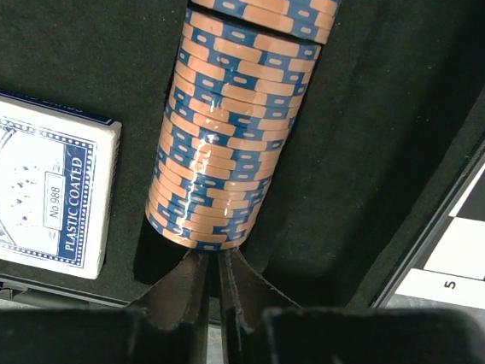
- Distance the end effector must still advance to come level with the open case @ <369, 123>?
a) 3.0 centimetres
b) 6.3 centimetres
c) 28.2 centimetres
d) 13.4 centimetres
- a
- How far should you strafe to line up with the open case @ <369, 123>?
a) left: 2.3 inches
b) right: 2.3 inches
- b
